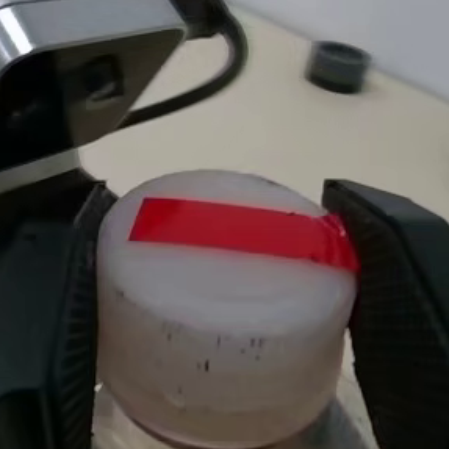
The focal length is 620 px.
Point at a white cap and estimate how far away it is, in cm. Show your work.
Position in the image: (221, 340)
Edges: (99, 312), (349, 312)
Size in pixels = 349 - 99 = 250 px
Physical size ≈ 3.3 cm
Distance = focal length × physical size / size in pixels = 620 × 3.3 / 250 = 8.2 cm
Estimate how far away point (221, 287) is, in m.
0.080
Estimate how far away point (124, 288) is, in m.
0.081
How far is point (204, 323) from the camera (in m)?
0.076
